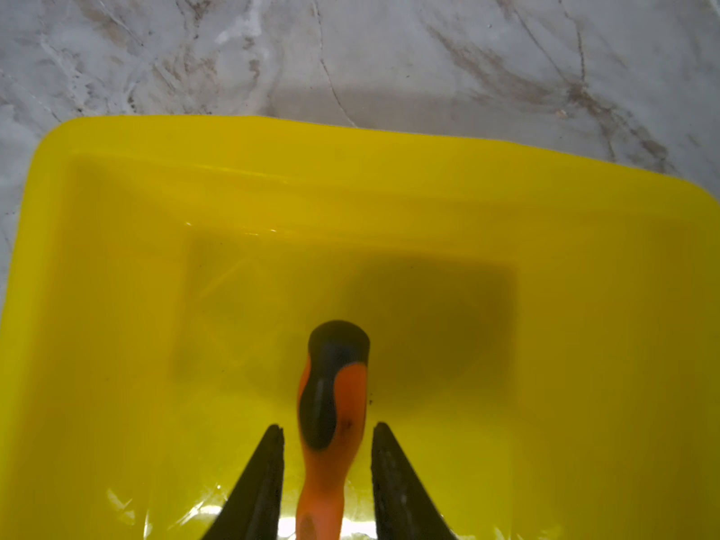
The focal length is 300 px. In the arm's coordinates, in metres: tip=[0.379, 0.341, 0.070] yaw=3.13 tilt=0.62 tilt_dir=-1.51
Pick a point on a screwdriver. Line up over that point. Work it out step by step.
Screwdriver: pixel (335, 383)
Going straight down, the gripper lands at: (324, 439)
Offset right in the image ≈ 0.004 m
Offset up in the image ≈ 0.019 m
Image right, in the arm's axes = (cos(yaw), sin(yaw)) = (cos(3.13), sin(3.13)) = (-1.000, 0.012)
Image up, in the arm's axes = (-sin(yaw), cos(yaw)) = (-0.012, -1.000)
Move = offset right · image right + offset up · image up = 0.004 · (-1.000, 0.012) + 0.019 · (-0.012, -1.000) = (-0.004, -0.019) m
Target = tip + move = (0.379, 0.341) + (-0.004, -0.019) = (0.375, 0.322) m
Distance to move = √((-0.004)² + (-0.019)²) = 0.019 m
Lined up before moving (within 0.02 m)? 0.019 < 0.02, so yes
